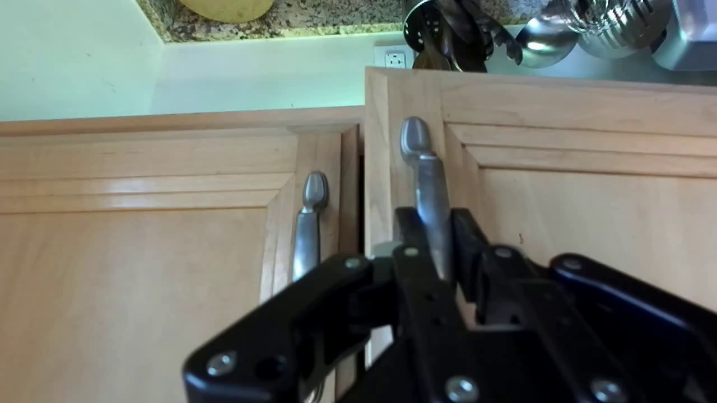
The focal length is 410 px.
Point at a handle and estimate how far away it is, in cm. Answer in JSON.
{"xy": [419, 155], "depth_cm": 18.6}
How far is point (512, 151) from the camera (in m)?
0.211
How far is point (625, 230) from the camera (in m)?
0.209
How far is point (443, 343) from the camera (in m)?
0.080
